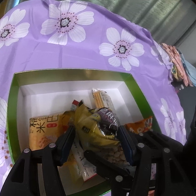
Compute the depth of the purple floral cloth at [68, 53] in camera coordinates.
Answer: 29cm
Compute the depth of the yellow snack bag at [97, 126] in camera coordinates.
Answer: 9cm
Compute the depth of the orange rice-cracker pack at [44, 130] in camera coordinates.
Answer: 11cm
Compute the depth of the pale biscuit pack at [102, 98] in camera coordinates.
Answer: 19cm
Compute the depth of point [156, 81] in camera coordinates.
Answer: 48cm
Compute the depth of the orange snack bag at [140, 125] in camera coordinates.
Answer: 18cm
